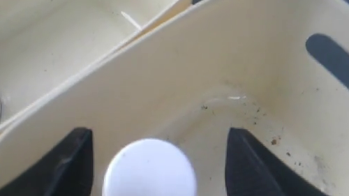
Distance from the jaw tips to the white cap at x=148, y=187 along the approach axis? Report lengths in centimetres. Return JSON.
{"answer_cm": 1.5}
In the eye-in-hand camera, how far vertically is the white cap at x=148, y=187 from the gripper's approach line? Report lengths in centimetres. Return JSON. Use signs: + is down.
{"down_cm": 2.8}
